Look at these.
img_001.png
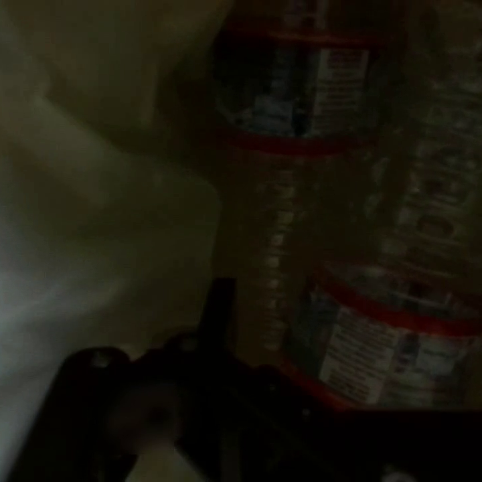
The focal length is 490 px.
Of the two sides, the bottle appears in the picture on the right.
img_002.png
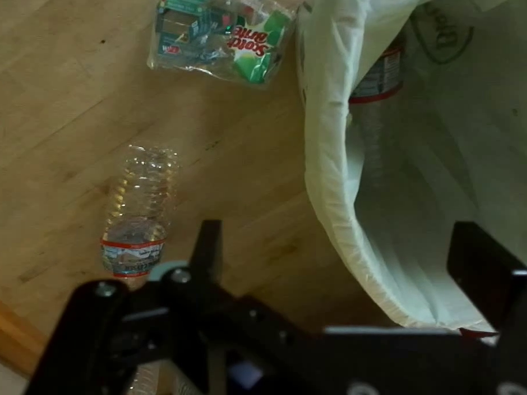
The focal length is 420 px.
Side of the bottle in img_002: left.
